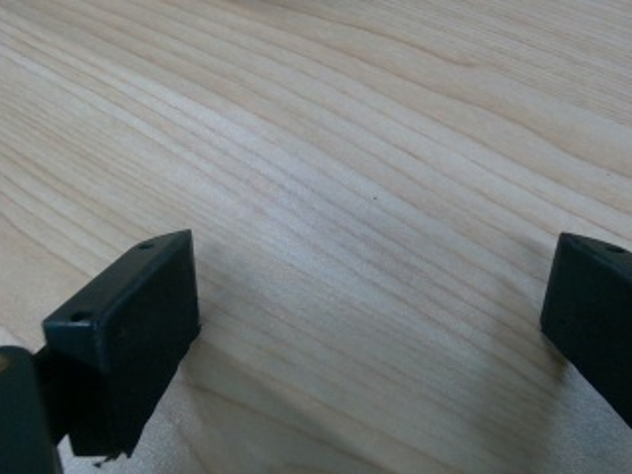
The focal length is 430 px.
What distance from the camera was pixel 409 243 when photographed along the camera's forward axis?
10.9cm

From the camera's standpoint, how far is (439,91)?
0.133m

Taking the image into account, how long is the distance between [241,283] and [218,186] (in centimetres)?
3.0

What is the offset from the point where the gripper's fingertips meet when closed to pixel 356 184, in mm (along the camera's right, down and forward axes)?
(-1, -21, 6)

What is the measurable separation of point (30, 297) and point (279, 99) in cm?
8.6

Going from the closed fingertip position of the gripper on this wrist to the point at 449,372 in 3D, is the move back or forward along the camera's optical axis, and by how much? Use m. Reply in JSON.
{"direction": "back", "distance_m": 0.018}

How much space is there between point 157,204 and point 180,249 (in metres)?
0.044

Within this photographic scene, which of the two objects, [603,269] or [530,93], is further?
[530,93]

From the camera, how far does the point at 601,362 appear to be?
73mm

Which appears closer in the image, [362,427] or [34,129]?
[362,427]

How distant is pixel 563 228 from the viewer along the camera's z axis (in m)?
0.110

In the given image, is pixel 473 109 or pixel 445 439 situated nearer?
pixel 445 439

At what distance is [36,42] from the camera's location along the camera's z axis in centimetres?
14.8

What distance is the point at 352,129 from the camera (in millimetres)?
127

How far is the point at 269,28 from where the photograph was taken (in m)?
0.149

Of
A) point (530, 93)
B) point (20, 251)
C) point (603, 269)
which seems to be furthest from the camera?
point (530, 93)

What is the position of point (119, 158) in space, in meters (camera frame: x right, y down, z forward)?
(-0.056, -0.022, 0.124)

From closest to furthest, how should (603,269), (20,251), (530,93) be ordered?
(603,269), (20,251), (530,93)

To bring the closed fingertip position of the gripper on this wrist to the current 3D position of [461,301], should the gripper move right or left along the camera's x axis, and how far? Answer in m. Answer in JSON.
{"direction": "right", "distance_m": 0.023}

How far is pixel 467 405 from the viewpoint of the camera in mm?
91

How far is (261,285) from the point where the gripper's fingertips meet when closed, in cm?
2.6

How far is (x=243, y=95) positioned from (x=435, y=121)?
5.9 centimetres

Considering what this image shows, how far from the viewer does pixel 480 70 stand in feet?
0.451

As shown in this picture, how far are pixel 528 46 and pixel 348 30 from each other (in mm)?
61

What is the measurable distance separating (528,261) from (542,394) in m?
0.032

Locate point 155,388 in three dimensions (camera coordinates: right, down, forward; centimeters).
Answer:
(-2.7, 2.5, 7.1)

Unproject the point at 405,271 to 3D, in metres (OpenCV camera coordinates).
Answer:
(0.022, 0.009, 0.106)
